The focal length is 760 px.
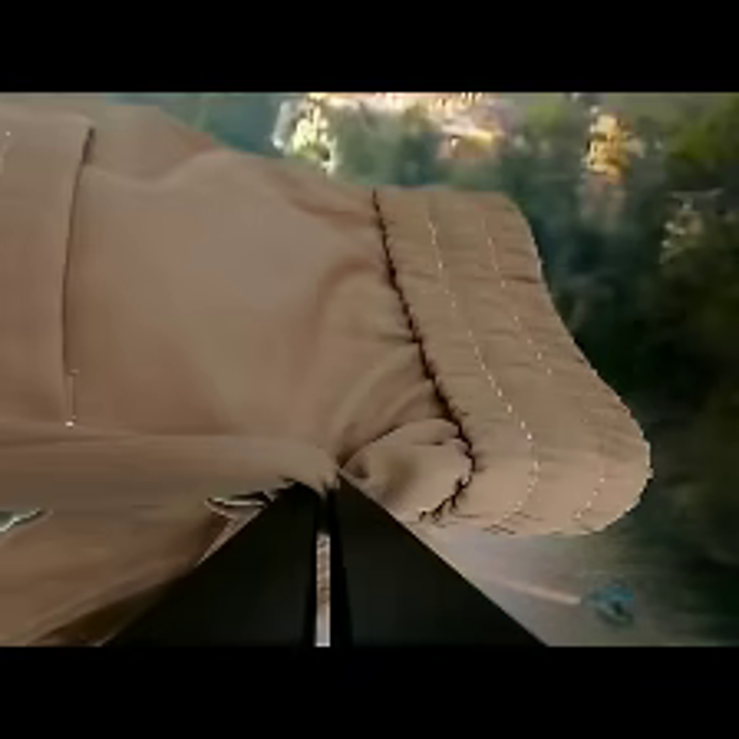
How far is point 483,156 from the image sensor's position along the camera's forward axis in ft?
1.101
